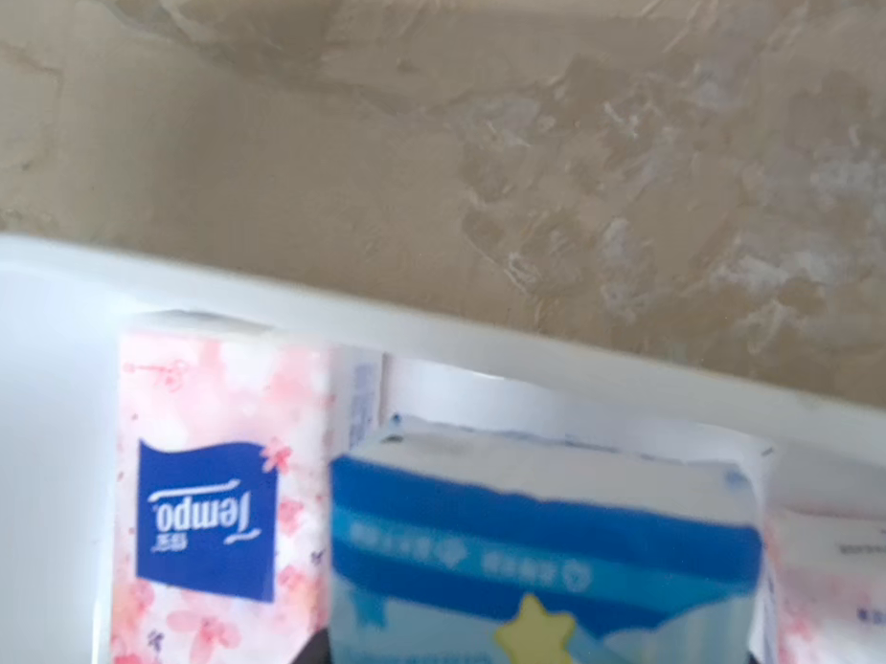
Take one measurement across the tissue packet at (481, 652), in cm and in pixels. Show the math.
Real span ≈ 4.8 cm
Edge pixels: (331, 652), (746, 652)
Span in the image = 746 − 331 = 415 px
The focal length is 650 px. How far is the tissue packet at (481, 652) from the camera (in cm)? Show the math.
Depth = focal length × real span ÷ span in the image = 650 × 4.8 ÷ 415 = 7.5 cm
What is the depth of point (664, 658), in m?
0.07
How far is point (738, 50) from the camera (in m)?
0.14
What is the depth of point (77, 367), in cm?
15.1
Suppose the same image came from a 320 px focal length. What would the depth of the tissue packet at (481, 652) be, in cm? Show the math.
Depth = focal length × real span ÷ span in the image = 320 × 4.8 ÷ 415 = 3.7 cm
